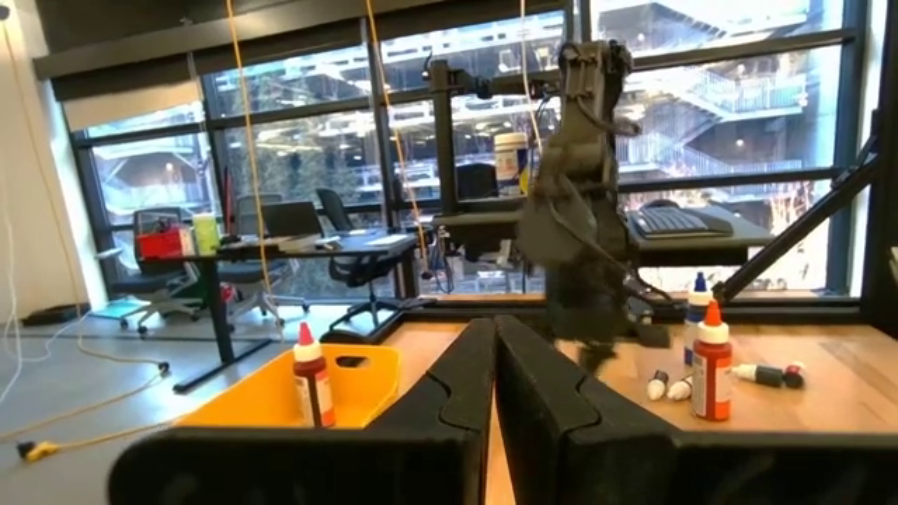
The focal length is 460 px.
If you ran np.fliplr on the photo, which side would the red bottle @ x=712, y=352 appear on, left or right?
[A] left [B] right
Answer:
[A] left
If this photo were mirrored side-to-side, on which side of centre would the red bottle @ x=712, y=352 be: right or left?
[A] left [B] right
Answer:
[A] left
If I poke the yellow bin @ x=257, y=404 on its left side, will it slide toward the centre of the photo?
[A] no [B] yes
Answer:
[B] yes
